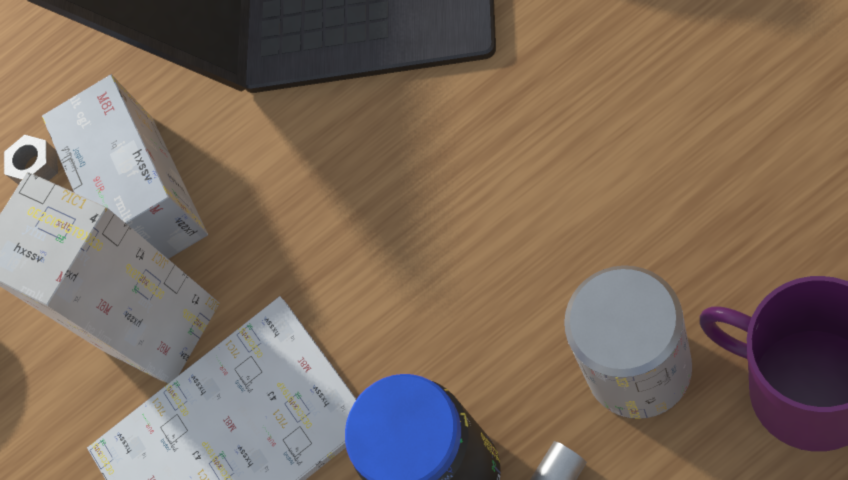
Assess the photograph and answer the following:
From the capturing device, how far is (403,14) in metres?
1.029

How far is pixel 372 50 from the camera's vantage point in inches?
40.27

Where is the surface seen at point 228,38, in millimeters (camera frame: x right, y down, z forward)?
(-164, -169, 1042)

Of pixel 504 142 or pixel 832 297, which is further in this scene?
pixel 504 142

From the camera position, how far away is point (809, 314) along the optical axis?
2.699 ft

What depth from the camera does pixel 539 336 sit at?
90.5 cm

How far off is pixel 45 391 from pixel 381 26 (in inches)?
15.76

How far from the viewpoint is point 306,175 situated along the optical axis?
100.7 cm

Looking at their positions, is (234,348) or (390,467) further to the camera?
(234,348)

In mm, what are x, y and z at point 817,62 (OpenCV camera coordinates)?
(295, -133, 933)

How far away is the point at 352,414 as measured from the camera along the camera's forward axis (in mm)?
778

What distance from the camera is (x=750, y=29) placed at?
958 mm

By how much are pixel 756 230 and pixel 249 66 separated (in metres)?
0.437

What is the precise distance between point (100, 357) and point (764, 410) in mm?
512

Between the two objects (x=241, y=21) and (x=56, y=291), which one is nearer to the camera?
(x=56, y=291)

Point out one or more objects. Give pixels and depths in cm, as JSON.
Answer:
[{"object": "mug", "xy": [795, 360], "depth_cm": 84.9}, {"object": "nut", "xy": [27, 152], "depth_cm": 107.5}]

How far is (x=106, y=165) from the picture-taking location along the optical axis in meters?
0.967

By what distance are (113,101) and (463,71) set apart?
28.0 centimetres
